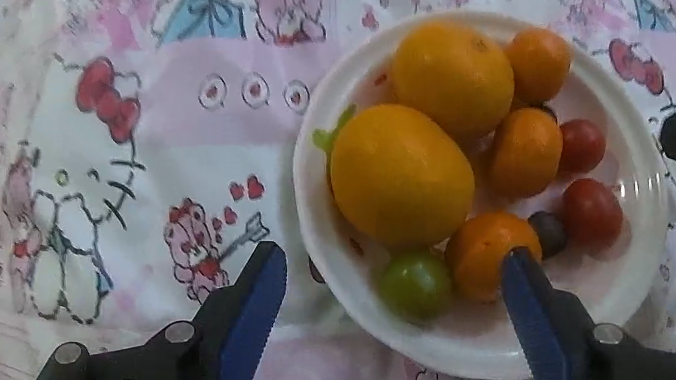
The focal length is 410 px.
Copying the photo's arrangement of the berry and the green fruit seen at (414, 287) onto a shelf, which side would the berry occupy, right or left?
Right.
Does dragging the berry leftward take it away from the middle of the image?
No.
